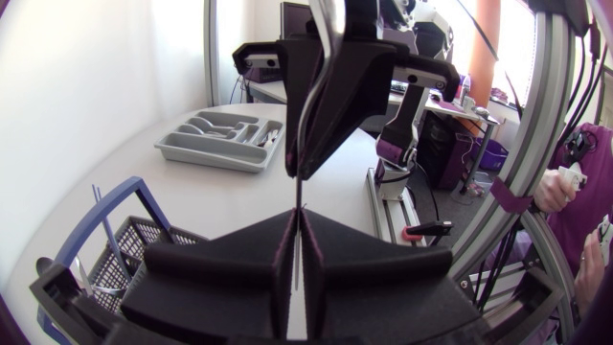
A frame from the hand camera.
Taking depth into account, the spot at pixel 139,49 and the spot at pixel 192,139 are 21 inches apart.
The spot at pixel 306,127 has a depth from the camera of 4 inches.
Along the camera's viewing axis, the spot at pixel 228,18 is 54 inches out.
Of the spot at pixel 469,84 and the spot at pixel 183,19, the one nearer the lens is the spot at pixel 183,19.
Between the spot at pixel 139,49 and the spot at pixel 264,17, the object deeper in the scene is the spot at pixel 264,17.
The estimated depth of the spot at pixel 192,139 from the camera is 24 inches.
Measured point to point, the spot at pixel 264,17 and the spot at pixel 306,127 are 91 inches apart.
